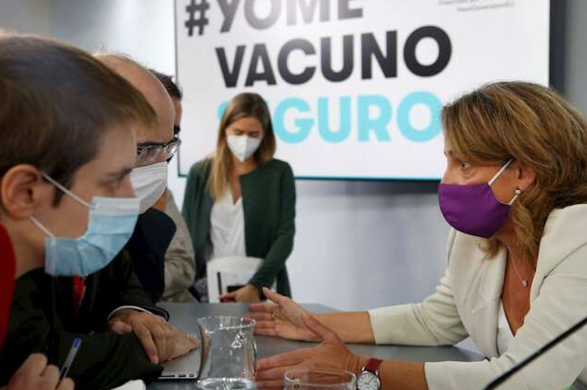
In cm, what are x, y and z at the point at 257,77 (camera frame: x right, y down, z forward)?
(-22, -71, 481)

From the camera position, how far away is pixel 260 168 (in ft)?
12.7

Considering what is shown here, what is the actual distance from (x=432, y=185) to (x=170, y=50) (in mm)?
2625

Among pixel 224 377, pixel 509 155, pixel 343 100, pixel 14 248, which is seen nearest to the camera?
pixel 14 248

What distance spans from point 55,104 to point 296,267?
13.7 ft

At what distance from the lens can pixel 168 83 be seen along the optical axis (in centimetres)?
245

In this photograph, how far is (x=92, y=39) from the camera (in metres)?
6.94

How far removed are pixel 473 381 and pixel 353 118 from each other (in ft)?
9.88

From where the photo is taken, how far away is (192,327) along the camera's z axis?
2093 millimetres

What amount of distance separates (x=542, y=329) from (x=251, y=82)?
3.55 metres

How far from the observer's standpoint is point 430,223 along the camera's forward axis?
13.9 feet

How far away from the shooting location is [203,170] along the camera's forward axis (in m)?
3.92

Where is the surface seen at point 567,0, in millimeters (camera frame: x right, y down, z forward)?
(1254, -888, 3657)

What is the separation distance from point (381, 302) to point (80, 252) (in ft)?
11.9

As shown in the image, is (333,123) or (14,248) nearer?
(14,248)

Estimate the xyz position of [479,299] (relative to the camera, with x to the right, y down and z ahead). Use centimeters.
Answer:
(44, 24, 186)

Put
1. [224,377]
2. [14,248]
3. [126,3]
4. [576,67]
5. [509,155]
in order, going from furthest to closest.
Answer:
[126,3], [576,67], [509,155], [224,377], [14,248]

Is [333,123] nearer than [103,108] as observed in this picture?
No

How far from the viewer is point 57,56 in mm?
1008

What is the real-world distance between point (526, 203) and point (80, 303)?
105 centimetres

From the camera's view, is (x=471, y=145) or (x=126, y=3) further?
(x=126, y=3)

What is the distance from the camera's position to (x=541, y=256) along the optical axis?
5.30 feet

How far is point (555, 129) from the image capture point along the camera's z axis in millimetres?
1744
